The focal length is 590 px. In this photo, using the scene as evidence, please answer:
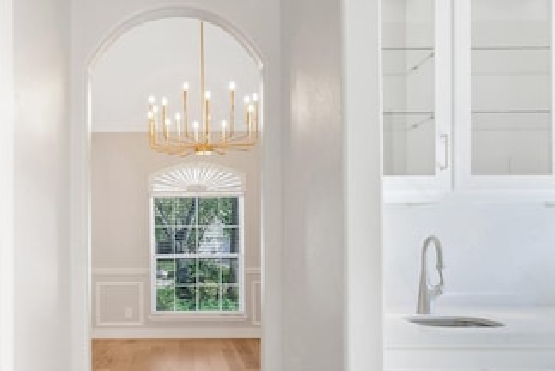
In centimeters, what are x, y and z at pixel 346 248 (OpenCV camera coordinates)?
(20, 19, 178)

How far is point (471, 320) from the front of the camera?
2.47 meters

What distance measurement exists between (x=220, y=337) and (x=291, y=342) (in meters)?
4.89

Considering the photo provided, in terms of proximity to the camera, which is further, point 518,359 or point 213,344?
point 213,344

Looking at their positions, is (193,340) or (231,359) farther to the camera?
(193,340)

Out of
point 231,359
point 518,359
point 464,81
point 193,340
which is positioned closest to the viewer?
point 518,359

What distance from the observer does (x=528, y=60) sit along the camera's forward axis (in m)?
2.57

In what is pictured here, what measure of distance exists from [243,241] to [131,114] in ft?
6.99

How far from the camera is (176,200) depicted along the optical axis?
7445mm

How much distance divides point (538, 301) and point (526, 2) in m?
1.28

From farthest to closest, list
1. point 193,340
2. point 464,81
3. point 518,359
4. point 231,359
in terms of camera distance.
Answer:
point 193,340, point 231,359, point 464,81, point 518,359

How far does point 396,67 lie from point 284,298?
1.11 meters

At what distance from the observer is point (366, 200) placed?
5.91ft

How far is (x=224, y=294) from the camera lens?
7455 mm

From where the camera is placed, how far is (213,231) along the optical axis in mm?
7560

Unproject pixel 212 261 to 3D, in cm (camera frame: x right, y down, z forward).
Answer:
(-85, 99, 749)

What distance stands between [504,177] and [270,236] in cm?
102

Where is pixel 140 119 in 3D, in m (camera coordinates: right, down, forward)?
(-1.71, -0.82, 7.23)

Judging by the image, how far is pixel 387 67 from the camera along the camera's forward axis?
2483 millimetres

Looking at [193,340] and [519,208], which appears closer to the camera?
[519,208]

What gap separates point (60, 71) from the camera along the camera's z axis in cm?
257

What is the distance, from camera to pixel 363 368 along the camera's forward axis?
1.75 metres

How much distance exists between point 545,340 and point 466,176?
0.69 metres
